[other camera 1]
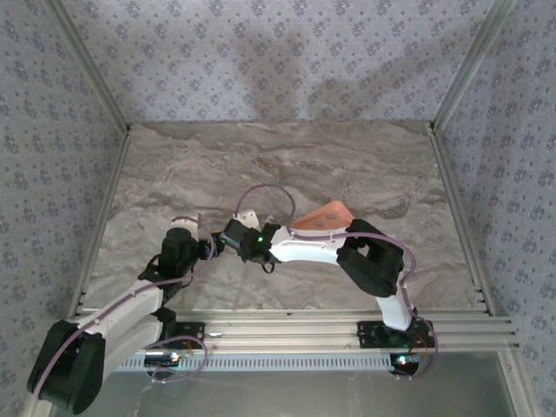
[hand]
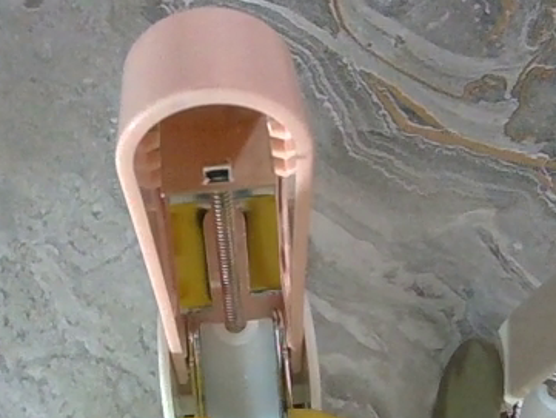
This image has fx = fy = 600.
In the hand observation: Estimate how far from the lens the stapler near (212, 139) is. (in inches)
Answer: 3.1 inches
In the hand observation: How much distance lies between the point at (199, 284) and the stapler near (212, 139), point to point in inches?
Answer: 1.0 inches
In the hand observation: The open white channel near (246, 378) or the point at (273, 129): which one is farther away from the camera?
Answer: The open white channel near (246, 378)
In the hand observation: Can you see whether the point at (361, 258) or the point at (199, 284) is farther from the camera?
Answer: The point at (361, 258)
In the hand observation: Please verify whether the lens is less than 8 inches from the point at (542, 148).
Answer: Yep
